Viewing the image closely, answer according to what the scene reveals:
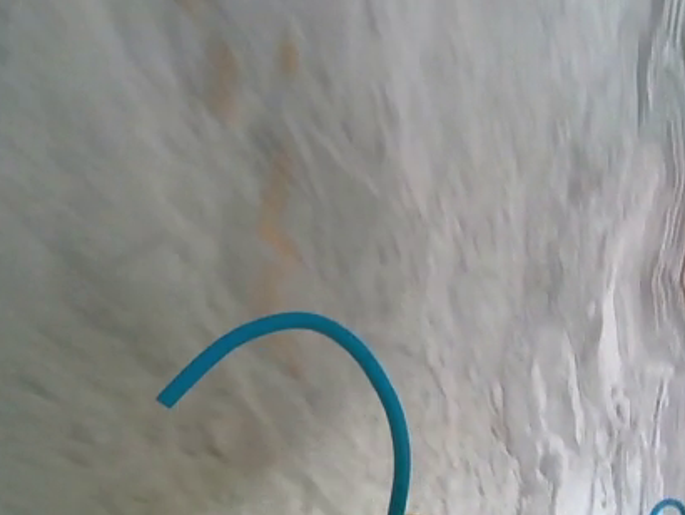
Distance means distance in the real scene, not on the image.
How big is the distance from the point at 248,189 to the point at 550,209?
0.207ft

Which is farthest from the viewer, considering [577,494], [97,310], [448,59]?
[577,494]

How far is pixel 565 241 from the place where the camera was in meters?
0.129

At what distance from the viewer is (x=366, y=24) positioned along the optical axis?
93 mm

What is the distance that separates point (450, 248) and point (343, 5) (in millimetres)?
42

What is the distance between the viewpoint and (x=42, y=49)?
0.235ft

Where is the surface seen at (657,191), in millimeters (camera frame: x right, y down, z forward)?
(70, -15, 143)

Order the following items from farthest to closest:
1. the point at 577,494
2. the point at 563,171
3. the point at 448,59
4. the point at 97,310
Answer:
the point at 577,494
the point at 563,171
the point at 448,59
the point at 97,310

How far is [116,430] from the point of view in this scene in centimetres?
8.5

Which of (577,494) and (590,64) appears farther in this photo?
(577,494)

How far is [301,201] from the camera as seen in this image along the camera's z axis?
9.3 centimetres

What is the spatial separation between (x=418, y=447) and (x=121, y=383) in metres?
0.057

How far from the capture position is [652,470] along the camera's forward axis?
175 mm

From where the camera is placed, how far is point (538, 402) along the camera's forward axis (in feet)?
0.448

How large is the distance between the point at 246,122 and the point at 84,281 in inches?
1.10

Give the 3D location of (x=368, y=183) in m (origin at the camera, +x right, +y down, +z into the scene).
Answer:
(0.004, -0.011, 0.099)

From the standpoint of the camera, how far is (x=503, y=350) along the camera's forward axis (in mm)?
126

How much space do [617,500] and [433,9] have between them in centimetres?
13.7

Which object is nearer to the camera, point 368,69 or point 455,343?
point 368,69

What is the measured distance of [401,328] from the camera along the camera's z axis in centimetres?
10.9

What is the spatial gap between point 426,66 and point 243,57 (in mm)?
30

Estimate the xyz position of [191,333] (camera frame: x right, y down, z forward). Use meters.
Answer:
(-0.020, 0.010, 0.088)

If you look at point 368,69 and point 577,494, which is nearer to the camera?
point 368,69
